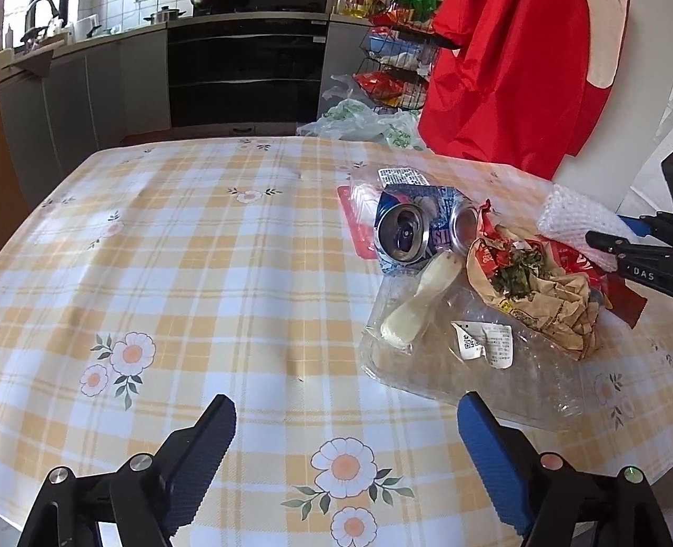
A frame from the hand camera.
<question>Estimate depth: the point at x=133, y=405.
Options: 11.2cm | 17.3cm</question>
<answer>17.3cm</answer>
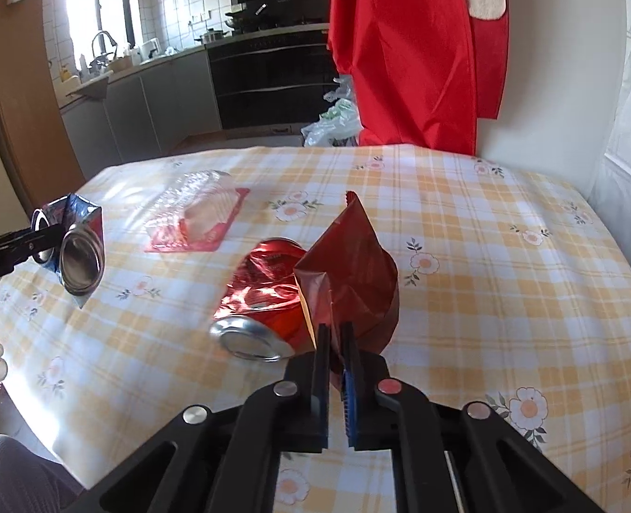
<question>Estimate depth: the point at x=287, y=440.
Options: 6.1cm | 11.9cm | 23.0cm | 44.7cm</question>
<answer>6.1cm</answer>
